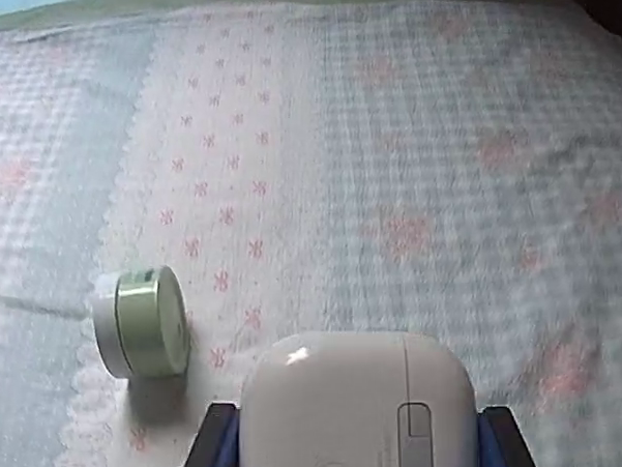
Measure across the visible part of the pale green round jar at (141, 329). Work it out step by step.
Actual size: about 6.7 cm
Endpoints: (132, 271), (150, 380)
Size in pixels = sqrt((150 - 132)^2 + (380 - 271)^2) = 110 px
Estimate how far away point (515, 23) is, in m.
0.655
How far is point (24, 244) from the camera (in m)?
0.468
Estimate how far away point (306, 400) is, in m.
0.104
